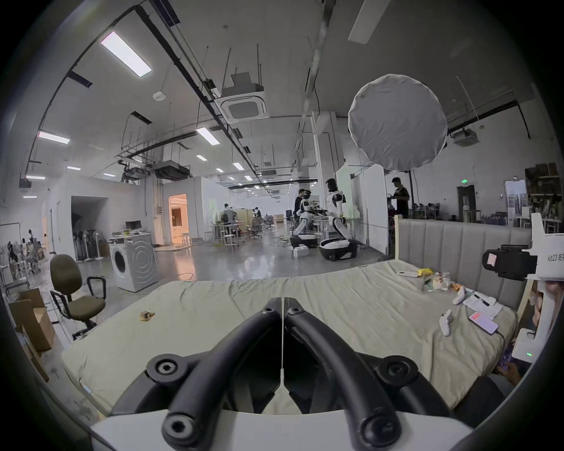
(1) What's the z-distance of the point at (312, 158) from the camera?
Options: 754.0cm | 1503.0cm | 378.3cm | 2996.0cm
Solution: 754.0cm
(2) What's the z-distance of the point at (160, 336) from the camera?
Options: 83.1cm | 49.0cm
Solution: 49.0cm
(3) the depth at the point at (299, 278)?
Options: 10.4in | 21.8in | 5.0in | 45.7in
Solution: 45.7in
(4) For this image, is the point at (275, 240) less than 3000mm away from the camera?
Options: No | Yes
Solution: No
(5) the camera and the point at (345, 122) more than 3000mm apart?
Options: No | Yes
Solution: Yes
